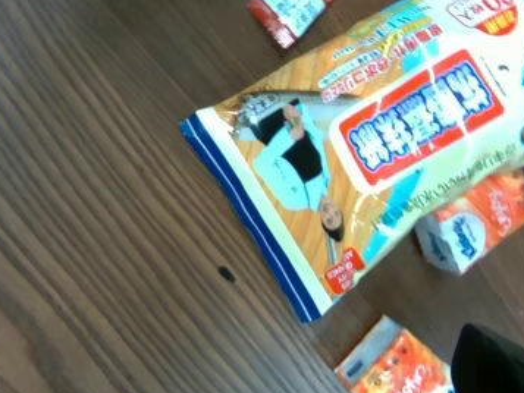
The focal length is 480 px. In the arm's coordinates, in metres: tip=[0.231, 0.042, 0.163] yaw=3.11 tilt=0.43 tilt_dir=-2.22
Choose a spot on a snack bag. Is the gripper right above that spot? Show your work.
Snack bag: pixel (448, 94)
Where the gripper would land: (132, 209)
Error right in the image: about 0.167 m
Error up in the image: about 0.066 m
Image right, in the arm's axes = (cos(yaw), sin(yaw)) = (cos(3.11), sin(3.11)) = (-1.000, 0.032)
Image up, in the arm's axes = (-sin(yaw), cos(yaw)) = (-0.032, -1.000)
Move = error right * image right + error up * image up = 0.167 * (-1.000, 0.032) + 0.066 * (-0.032, -1.000) = (-0.169, -0.061) m
New position = tip + move = (0.231, 0.042) + (-0.169, -0.061) = (0.062, -0.019) m
Length of the move = sqrt((-0.169)^2 + (-0.061)^2) = 0.180 m
Lined up (within 0.02 m)? 0.180 >= 0.02, so no
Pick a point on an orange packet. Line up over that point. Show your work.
Orange packet: pixel (394, 373)
Where the gripper would land: (132, 209)
Error right in the image: about 0.157 m
Error up in the image: about -0.103 m
Image right, in the arm's axes = (cos(yaw), sin(yaw)) = (cos(3.11), sin(3.11)) = (-1.000, 0.032)
Image up, in the arm's axes = (-sin(yaw), cos(yaw)) = (-0.032, -1.000)
Move = error right * image right + error up * image up = 0.157 * (-1.000, 0.032) + (-0.103) * (-0.032, -1.000) = (-0.154, 0.108) m
New position = tip + move = (0.231, 0.042) + (-0.154, 0.108) = (0.077, 0.150) m
Length of the move = sqrt((-0.154)^2 + 0.108^2) = 0.188 m
Lined up already (within 0.02 m)? 0.188 >= 0.02, so no
